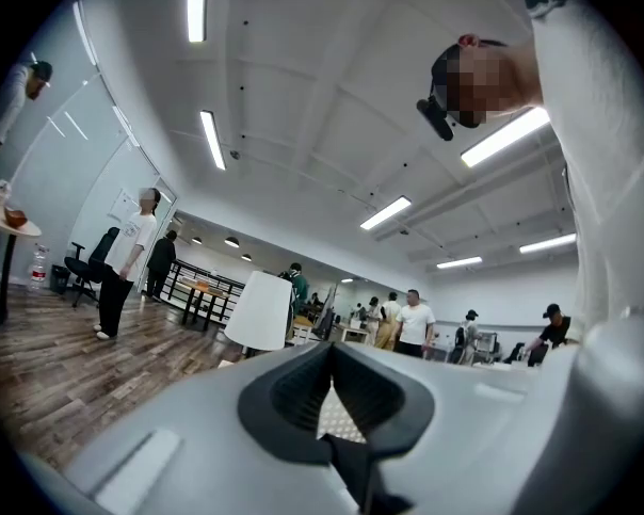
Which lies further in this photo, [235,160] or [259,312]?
[235,160]

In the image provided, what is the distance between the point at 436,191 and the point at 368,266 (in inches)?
98.55

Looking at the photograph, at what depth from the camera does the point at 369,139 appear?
7.187 ft

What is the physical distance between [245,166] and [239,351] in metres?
3.839

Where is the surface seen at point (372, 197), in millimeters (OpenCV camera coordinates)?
(1095, -1306, 3293)

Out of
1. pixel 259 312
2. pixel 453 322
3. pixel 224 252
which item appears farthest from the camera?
pixel 224 252

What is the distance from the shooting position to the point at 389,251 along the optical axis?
4.649 m

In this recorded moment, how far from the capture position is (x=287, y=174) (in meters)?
3.412

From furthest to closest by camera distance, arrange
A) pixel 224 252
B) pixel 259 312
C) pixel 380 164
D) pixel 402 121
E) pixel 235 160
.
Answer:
pixel 224 252 → pixel 235 160 → pixel 380 164 → pixel 402 121 → pixel 259 312

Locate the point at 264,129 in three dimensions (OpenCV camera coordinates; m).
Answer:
(-1.039, -2.321, 2.396)

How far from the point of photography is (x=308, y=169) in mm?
3169

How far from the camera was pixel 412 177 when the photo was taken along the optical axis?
98.28 inches

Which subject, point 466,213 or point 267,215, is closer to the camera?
point 466,213

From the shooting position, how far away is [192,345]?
1.608m

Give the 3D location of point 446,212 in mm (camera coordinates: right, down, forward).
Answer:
(2401, -886, 2596)

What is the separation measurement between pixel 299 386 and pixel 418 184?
337.7cm

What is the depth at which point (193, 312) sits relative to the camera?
2.847 meters

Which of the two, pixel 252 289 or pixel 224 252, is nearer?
pixel 252 289

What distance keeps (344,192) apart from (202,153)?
342.0 cm

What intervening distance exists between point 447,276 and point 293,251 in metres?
4.932

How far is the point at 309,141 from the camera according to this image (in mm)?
2510

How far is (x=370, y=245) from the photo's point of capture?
446.1cm

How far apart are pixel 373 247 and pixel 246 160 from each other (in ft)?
12.987
